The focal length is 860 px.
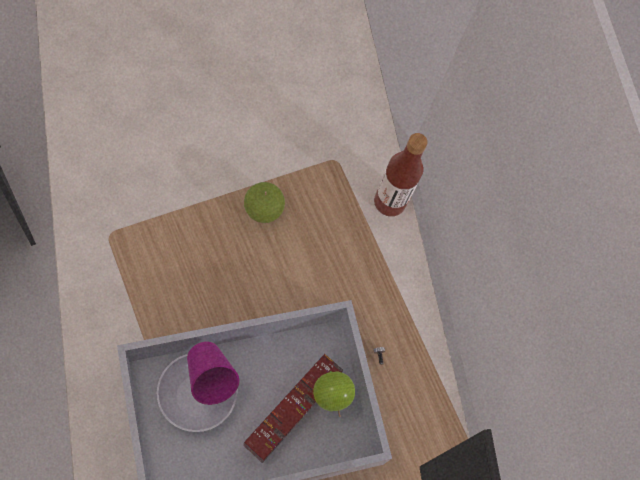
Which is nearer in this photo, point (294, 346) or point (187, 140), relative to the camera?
point (294, 346)

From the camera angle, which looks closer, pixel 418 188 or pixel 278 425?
pixel 278 425

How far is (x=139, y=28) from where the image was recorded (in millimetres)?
1640

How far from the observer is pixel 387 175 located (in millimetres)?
1447

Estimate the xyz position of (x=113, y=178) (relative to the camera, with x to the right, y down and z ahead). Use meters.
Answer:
(-0.366, -0.109, 1.518)

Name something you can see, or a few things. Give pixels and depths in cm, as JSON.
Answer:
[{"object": "cup", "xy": [214, 379], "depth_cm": 135.3}]

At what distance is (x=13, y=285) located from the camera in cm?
235.5

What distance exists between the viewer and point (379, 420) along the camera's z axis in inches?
52.64

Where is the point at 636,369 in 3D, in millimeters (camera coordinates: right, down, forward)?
(554, 227, 1499)

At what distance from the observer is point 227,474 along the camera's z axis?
1350 millimetres

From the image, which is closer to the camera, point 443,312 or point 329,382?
point 329,382

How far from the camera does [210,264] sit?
4.852 ft

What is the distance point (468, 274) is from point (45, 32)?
4.042 feet

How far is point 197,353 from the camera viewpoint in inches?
52.13

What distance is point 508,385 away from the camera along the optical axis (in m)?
2.103

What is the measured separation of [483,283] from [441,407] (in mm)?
798

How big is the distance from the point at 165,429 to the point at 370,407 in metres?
0.328

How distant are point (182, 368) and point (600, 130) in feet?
2.736
